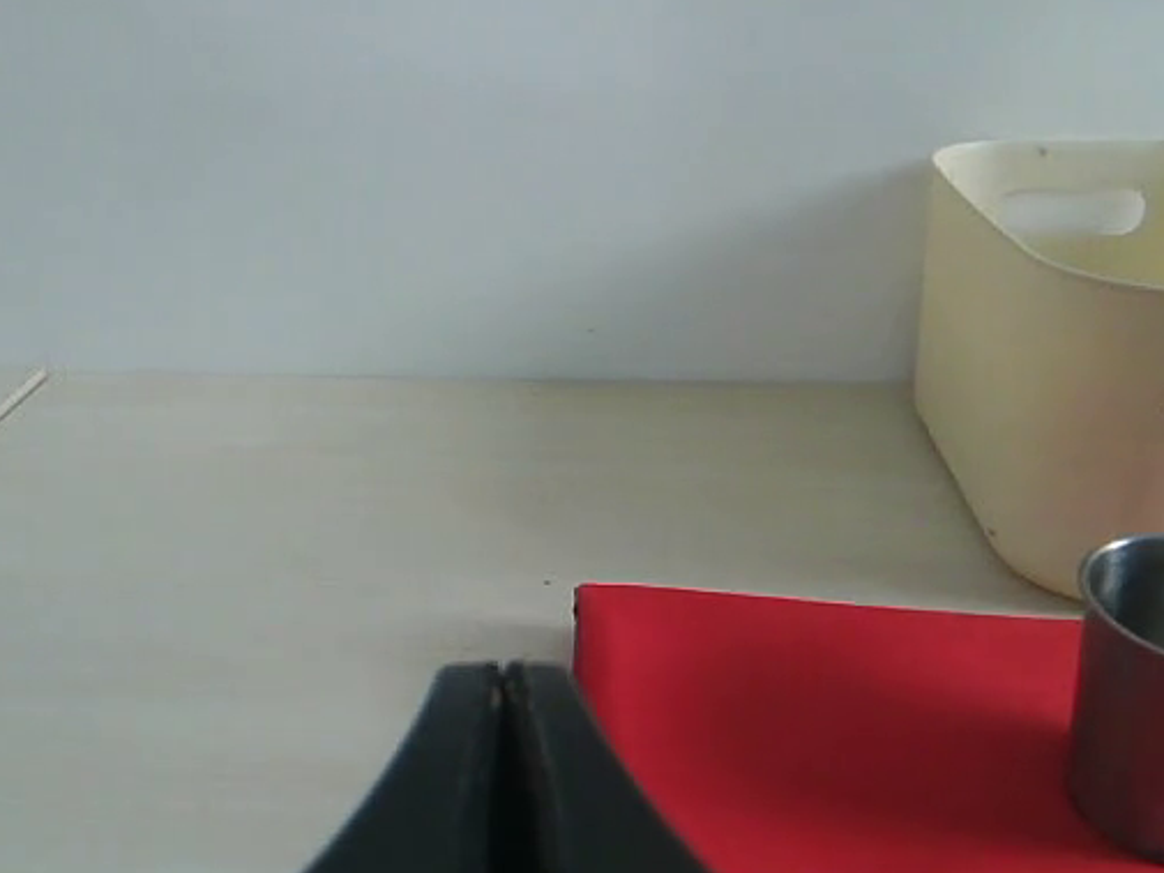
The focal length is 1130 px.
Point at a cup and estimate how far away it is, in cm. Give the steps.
Position in the image: (1162, 699)
Opposite edges: (1154, 535), (1154, 862)
Size in pixels = 862 - 535 = 327 px
True size ≈ 10.4 cm
Distance from the camera = focal length × true size / size in pixels = 1130 × 10.4 / 327 = 35.9 cm
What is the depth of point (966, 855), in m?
0.358
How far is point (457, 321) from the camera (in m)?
0.695
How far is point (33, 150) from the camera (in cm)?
67.0
